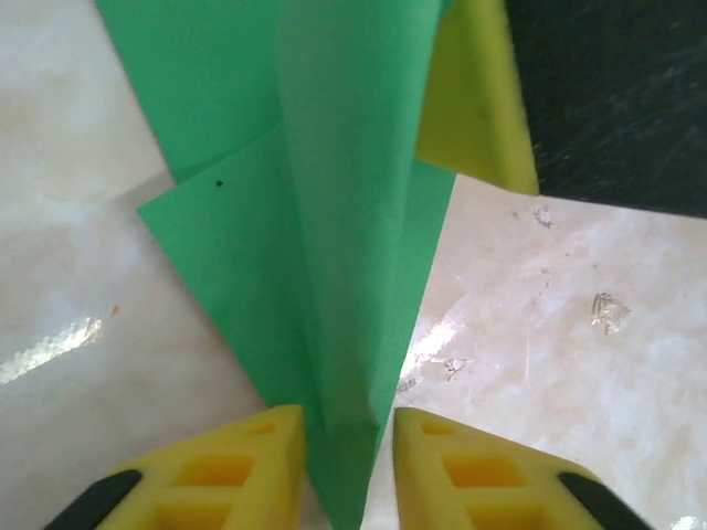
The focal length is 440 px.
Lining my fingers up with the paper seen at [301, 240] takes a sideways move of 11 millimetres to the left.
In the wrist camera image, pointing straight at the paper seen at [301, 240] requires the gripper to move up.
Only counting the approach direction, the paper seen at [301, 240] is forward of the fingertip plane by 24 millimetres.
